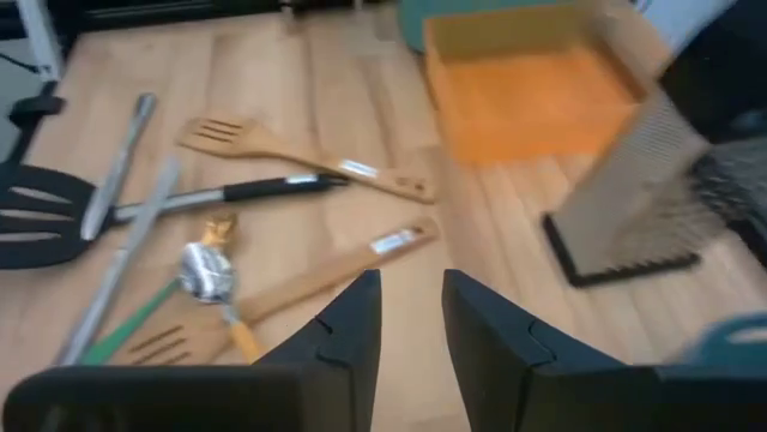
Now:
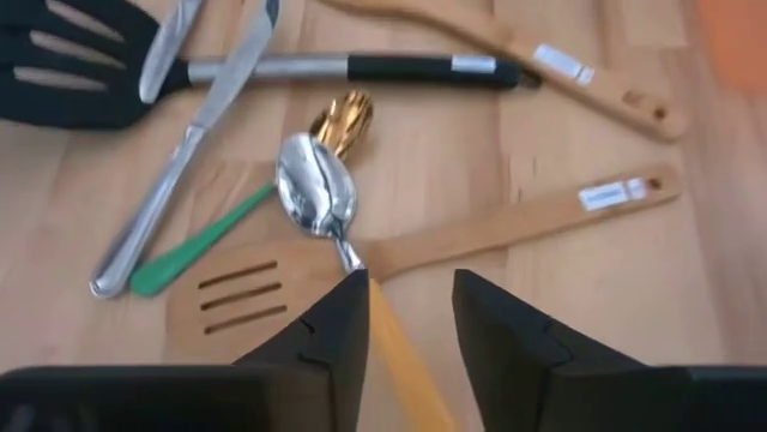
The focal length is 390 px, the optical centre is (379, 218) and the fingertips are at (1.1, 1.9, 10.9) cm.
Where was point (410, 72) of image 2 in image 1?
[261, 192]
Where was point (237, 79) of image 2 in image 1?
[152, 213]
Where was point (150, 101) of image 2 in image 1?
[92, 238]
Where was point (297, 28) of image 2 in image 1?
[190, 175]
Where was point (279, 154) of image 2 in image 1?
[181, 257]
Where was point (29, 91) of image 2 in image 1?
[5, 247]
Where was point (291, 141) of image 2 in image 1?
[187, 247]
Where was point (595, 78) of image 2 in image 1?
[379, 173]
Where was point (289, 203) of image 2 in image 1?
[188, 287]
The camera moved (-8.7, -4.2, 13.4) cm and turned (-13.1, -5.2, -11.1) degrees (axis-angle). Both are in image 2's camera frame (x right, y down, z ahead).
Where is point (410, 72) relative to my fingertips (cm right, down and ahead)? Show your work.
Match in image 1: (261, 192)
Lens distortion: small
Corrected for the turn = (261, 192) rotated by (13.1, 5.2, 11.1) degrees = (310, 82)
Shift in x = 310 − 410 = -100 px
Pixels from centre = 310 − 379 = -69 px
Depth = (focal length × move right − pixels from centre × move ahead) / shift = (390 × (-8.7) − (-69) × 13.4) / (-100) = (-3393 − (-924.6)) / (-100) = -2468.4 / (-100) = 24.7 cm
Right of the camera = (x − centre x) × depth / focal length = (410 − 379) × 24.7 / 390 = 2.0 cm
Down from the camera = (y − centre y) × depth / focal length = (72 − 218) × 24.7 / 390 = -9.2 cm
From the fingertips = (right, down, depth) − fingertips = (2.0, -9.2, 24.7) − (1.1, 1.9, 10.9) = (0.9, -11.1, 13.8) cm
If I closed now, would that point be between the fingertips? no
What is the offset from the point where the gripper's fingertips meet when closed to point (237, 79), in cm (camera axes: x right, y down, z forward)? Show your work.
Match in image 1: (152, 213)
Lens distortion: small, but the shift is too small to rely on once the turn is undone
Depth ≈ 24.5 cm
Right of the camera = (x − centre x) × depth / focal length = (237 − 379) × 24.5 / 390 = -8.9 cm
Down from the camera = (y − centre y) × depth / focal length = (79 − 218) × 24.5 / 390 = -8.7 cm
From the fingertips = (right, down, depth) − fingertips = (-8.9, -8.7, 24.5) − (1.1, 1.9, 10.9) = (-10.0, -10.6, 13.6) cm
If I closed now, would that point be between the fingertips? no
